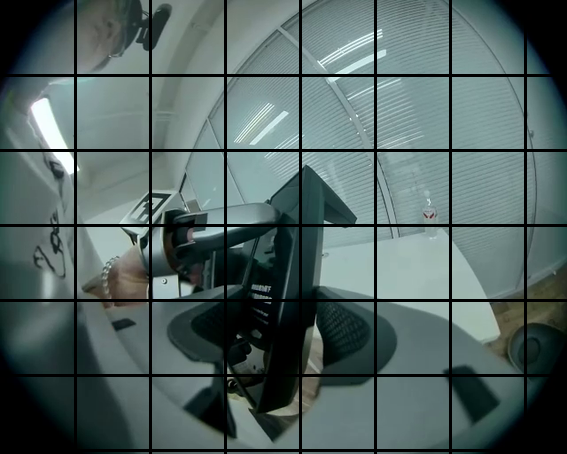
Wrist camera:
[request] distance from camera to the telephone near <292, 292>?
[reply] 3.7 inches.
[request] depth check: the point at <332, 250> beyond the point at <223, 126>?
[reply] Nope.
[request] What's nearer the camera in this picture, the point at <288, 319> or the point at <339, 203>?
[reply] The point at <288, 319>.
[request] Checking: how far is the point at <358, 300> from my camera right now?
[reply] 2.9 inches.
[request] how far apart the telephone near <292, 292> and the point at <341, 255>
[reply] 31.4 inches.
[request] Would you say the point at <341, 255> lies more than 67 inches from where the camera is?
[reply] Nope.
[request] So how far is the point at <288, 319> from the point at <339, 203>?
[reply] 5.1 inches.
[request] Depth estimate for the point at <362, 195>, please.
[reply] 27.1 inches.
